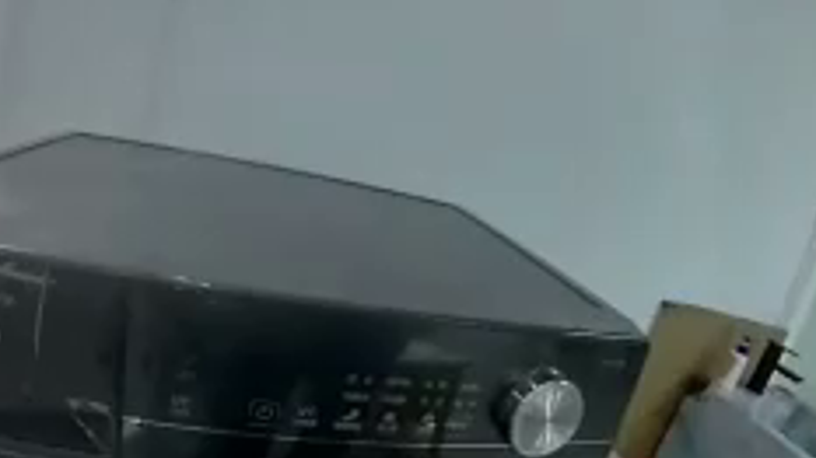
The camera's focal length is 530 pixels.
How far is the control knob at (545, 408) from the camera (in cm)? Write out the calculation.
Actual size ≈ 6.3 cm
Edges: (504, 436), (577, 388)
Size in pixels = √((577 - 504)² + (436 - 388)²) = 87 px
Distance from the camera = focal length · actual size / size in pixels = 530 · 6.3 / 87 = 38.4 cm
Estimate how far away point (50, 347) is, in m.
0.269
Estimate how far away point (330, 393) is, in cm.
31.7
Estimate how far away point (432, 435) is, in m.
0.351
